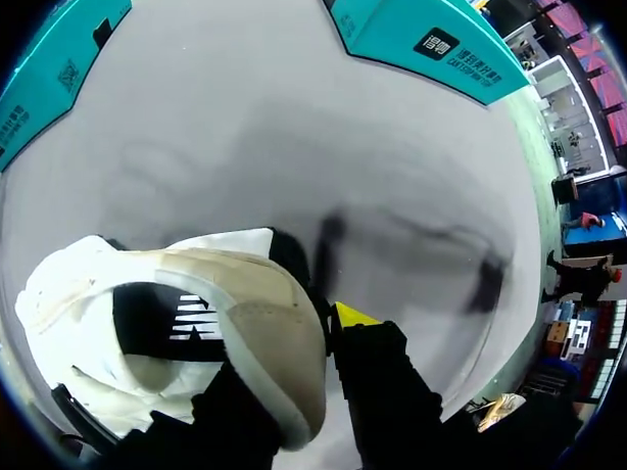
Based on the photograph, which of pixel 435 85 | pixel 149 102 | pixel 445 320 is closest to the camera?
pixel 149 102

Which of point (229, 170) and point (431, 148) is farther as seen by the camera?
point (431, 148)

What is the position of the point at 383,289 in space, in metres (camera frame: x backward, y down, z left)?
(-0.199, 0.054, -0.068)

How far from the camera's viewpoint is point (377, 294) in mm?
197

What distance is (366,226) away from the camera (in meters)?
0.197

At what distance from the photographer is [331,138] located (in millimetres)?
194

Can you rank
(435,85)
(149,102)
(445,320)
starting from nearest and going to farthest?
(149,102) < (445,320) < (435,85)

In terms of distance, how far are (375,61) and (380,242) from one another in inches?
9.75

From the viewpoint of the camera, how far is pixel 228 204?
167mm

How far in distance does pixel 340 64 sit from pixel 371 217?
193mm

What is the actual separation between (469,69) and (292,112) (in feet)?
1.017

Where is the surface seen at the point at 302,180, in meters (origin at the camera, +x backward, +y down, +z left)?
(-0.184, -0.048, 0.009)

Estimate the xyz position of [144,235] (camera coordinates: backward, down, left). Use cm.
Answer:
(-14.5, 0.2, 14.6)

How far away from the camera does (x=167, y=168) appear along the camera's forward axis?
0.154 m

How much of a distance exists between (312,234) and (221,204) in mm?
81

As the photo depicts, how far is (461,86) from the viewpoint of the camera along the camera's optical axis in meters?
0.252

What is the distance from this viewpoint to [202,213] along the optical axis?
0.161m

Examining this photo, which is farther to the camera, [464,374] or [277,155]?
[464,374]

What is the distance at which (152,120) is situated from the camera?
148 millimetres

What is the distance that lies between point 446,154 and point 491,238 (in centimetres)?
15.6

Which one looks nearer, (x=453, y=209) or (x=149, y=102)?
(x=149, y=102)

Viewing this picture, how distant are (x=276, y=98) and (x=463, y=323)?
361mm

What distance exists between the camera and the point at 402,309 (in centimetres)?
20.4
